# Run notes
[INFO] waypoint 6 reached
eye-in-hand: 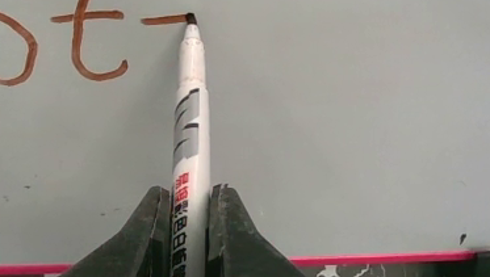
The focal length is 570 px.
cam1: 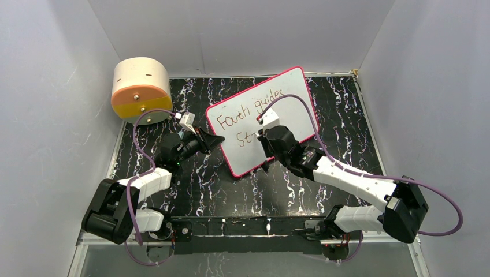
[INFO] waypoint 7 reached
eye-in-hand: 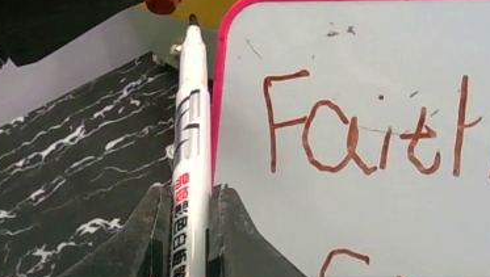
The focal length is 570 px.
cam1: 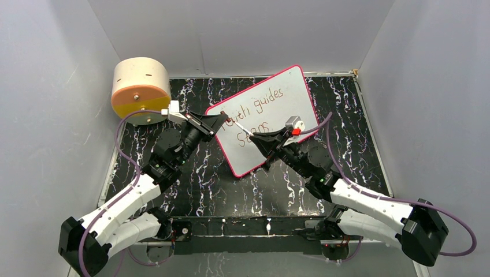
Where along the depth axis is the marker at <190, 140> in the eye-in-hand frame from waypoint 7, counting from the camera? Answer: Approx. 6.0 in
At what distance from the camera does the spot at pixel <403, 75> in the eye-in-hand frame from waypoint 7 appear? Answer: Approx. 11.4 in
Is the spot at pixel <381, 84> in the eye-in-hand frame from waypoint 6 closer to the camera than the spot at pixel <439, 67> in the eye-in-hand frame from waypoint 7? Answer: Yep
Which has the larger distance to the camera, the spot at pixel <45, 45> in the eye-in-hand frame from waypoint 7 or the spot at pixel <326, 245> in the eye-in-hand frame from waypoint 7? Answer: The spot at pixel <326, 245> in the eye-in-hand frame from waypoint 7
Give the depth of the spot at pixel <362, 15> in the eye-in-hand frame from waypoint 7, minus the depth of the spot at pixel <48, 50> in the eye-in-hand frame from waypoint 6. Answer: 4.1 in
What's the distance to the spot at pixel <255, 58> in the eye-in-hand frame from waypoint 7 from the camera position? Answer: Approx. 12.6 in
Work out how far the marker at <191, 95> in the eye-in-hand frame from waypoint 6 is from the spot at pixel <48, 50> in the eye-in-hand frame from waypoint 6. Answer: Approx. 2.5 in
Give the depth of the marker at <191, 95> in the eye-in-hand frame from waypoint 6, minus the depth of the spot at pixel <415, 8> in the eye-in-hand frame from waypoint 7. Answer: -5.0 in
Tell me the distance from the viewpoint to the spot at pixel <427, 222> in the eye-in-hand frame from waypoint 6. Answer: Approx. 10.6 in
